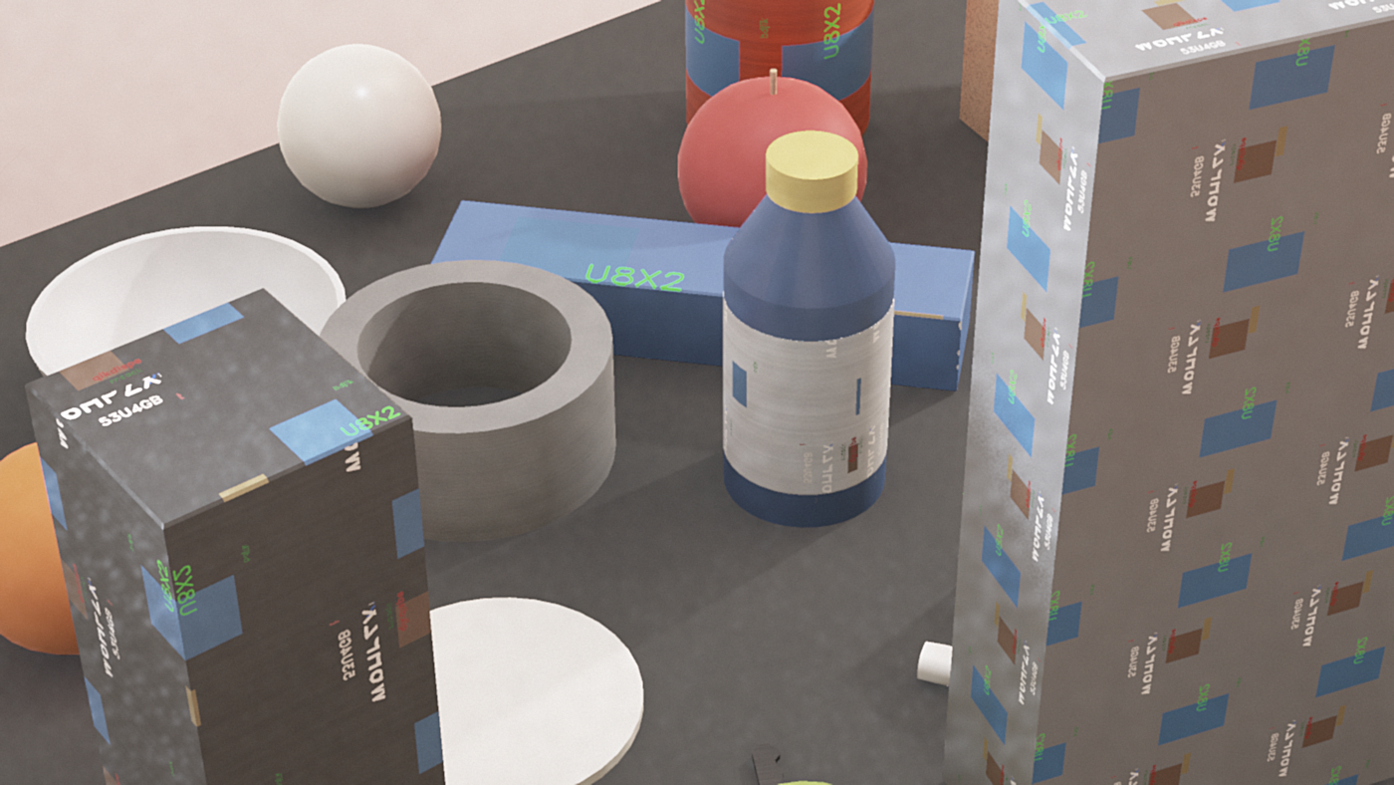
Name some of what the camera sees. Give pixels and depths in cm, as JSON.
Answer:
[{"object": "bottle", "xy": [808, 342], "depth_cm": 84.9}, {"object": "ball", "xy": [358, 126], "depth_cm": 101.9}]

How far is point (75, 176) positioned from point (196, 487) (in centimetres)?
78.5

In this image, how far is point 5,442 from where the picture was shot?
36.94 inches

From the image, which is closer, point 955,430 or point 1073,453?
point 1073,453

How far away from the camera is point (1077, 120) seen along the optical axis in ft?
2.00

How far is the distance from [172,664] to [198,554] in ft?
0.13

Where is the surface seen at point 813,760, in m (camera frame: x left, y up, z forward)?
(-0.037, -0.116, 0.806)

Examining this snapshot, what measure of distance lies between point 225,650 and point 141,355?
79mm

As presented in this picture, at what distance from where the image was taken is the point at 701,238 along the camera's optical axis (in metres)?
0.98

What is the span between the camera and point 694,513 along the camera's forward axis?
2.964 feet

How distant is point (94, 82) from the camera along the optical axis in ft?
4.35

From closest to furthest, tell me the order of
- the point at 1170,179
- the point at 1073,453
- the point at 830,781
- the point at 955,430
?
the point at 1170,179 < the point at 1073,453 < the point at 830,781 < the point at 955,430

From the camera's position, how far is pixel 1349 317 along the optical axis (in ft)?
2.20

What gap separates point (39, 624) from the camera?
0.81 metres

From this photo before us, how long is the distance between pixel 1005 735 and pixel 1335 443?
12.8cm

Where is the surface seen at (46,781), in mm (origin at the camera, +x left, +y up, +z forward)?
(204, -122, 800)

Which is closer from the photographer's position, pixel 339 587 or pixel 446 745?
pixel 339 587

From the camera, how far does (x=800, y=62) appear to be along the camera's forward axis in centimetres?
104.7
